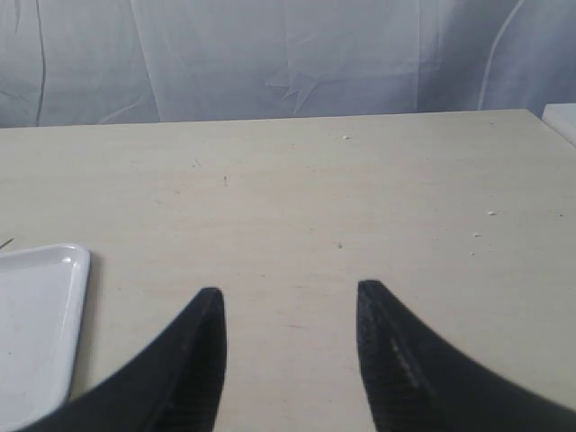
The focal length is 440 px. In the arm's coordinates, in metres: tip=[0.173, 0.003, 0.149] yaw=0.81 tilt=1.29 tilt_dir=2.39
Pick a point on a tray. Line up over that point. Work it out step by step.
Tray: at (54, 298)
Going straight down, the gripper lands: below the picture
Offset right in the picture ~ -0.194 m
Offset up in the picture ~ 0.174 m
Picture right, in the arm's axes = (cos(yaw), sin(yaw)) = (cos(0.81), sin(0.81)) = (0.689, 0.724)
Picture up, in the arm's axes = (-sin(yaw), cos(yaw)) = (-0.724, 0.689)
Move = offset right * picture right + offset up * picture up = -0.194 * (0.689, 0.724) + 0.174 * (-0.724, 0.689) = (-0.260, -0.021) m
Target = tip + move = (0.173, 0.003) + (-0.260, -0.021) = (-0.087, -0.018) m
Distance to move = sqrt((-0.260)**2 + (-0.021)**2) = 0.261 m
Lined up already (within 0.02 m)? 0.261 >= 0.02, so no
